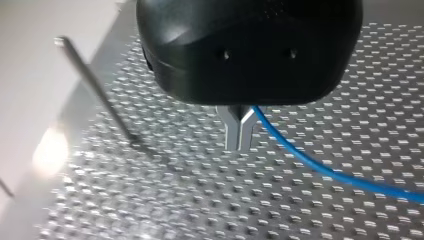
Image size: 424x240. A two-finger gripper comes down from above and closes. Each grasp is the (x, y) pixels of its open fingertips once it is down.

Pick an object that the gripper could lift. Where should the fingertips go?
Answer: [[304, 182], [316, 157]]

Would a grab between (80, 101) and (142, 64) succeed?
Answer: No

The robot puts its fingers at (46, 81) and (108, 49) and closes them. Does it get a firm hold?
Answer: Yes

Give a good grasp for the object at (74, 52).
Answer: [[79, 82], [81, 50]]

